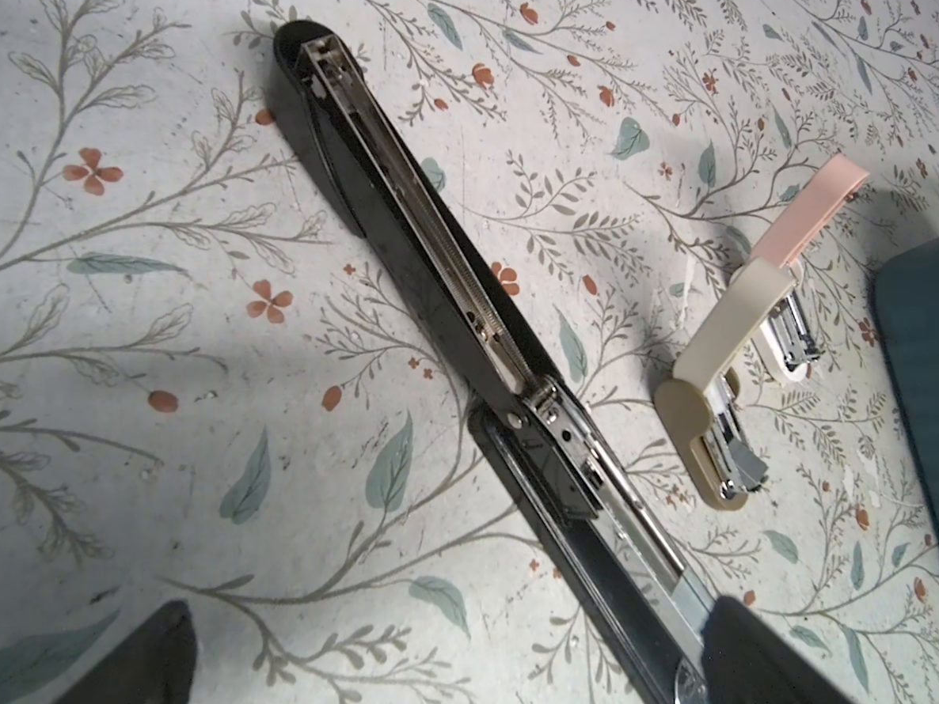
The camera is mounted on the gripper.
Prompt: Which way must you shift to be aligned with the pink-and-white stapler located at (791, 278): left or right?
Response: right

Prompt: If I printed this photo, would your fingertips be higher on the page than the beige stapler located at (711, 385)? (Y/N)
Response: N

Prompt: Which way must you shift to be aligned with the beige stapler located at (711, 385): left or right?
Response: right

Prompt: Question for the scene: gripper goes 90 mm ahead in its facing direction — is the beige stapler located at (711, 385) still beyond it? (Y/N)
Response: Y

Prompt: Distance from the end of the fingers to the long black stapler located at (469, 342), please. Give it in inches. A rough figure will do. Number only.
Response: 4

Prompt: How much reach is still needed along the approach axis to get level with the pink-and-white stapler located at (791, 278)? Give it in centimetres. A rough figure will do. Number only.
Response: 12

